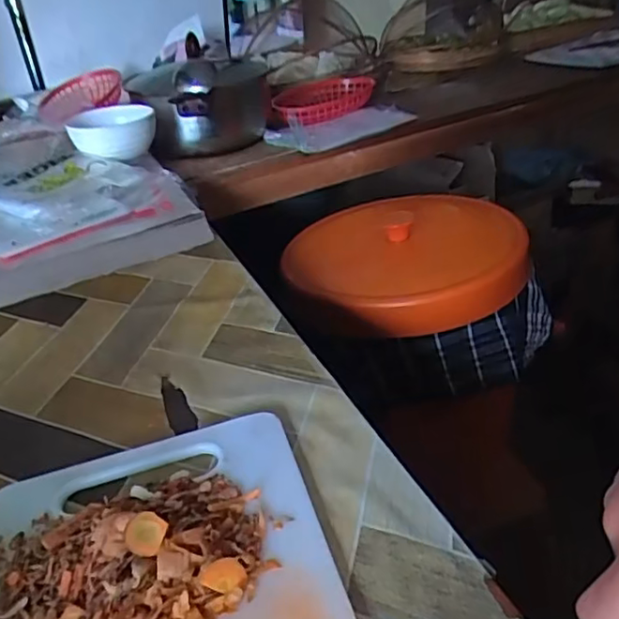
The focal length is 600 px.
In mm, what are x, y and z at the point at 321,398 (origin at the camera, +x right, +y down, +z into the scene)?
(9, 67, 460)

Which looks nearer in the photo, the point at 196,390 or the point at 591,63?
the point at 196,390

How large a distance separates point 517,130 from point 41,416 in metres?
1.025

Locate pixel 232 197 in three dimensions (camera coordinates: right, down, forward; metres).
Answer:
(-0.119, -0.172, 0.929)

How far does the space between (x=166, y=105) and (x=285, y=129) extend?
21.1 cm

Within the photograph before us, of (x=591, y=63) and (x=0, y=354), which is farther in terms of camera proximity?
(x=591, y=63)

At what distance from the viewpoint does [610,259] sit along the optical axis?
4.974 feet

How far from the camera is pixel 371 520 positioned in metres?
0.362

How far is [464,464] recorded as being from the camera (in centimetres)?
149.4

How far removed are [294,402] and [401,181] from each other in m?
0.886

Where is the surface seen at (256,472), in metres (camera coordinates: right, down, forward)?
(-0.034, 0.105, 0.389)

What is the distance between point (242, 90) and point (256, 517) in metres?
0.781

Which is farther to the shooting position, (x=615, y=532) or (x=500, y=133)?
(x=500, y=133)

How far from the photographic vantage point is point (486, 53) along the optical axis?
4.307ft

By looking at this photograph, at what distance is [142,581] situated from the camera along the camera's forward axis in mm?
318

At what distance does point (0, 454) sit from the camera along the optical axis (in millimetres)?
450

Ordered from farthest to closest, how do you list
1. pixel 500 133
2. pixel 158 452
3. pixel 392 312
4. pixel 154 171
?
pixel 500 133, pixel 154 171, pixel 392 312, pixel 158 452

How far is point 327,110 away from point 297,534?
0.852 meters

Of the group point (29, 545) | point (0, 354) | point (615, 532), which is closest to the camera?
point (615, 532)

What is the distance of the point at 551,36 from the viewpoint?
4.487ft

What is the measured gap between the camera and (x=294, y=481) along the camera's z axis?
1.248 ft

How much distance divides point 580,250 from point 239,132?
38.42 inches

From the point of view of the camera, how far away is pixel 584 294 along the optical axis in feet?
4.737
